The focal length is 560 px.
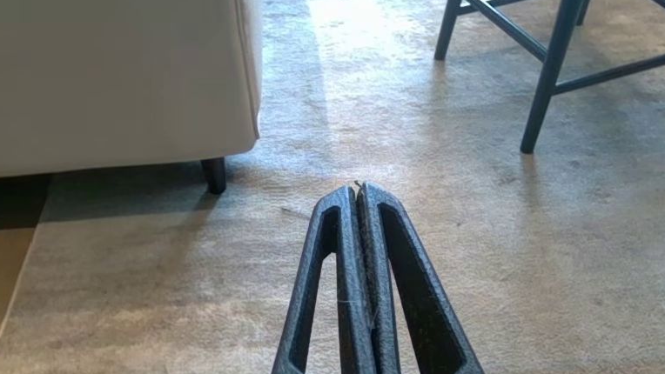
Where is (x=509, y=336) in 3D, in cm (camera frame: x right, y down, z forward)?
(26.6, 22.6, 83.8)

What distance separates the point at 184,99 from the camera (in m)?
0.845

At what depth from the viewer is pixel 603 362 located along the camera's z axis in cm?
80.6

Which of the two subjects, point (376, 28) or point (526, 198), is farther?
point (376, 28)

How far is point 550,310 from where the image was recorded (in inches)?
34.23

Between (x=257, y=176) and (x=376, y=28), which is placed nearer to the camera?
(x=257, y=176)

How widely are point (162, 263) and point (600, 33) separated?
117.8 centimetres

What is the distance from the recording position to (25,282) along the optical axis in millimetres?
926

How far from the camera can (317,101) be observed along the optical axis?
49.68 inches

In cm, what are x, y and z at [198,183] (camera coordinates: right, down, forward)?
(-26.2, -0.6, 108.8)

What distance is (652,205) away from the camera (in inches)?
40.27

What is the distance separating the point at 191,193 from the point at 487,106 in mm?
655

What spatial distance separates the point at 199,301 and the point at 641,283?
711 mm

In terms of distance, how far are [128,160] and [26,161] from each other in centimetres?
16.3

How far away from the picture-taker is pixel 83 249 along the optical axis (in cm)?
97.4

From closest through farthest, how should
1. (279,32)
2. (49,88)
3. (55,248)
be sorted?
(49,88), (55,248), (279,32)

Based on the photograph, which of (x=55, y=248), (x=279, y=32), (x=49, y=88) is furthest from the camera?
(x=279, y=32)

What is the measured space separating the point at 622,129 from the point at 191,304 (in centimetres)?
92.2

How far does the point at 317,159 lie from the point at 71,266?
49.6 centimetres

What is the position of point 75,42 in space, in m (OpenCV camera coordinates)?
(-0.350, -0.196, 0.762)

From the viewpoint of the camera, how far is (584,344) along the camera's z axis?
82.5cm

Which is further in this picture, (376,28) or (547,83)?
(376,28)

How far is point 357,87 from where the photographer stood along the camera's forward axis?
1.296m
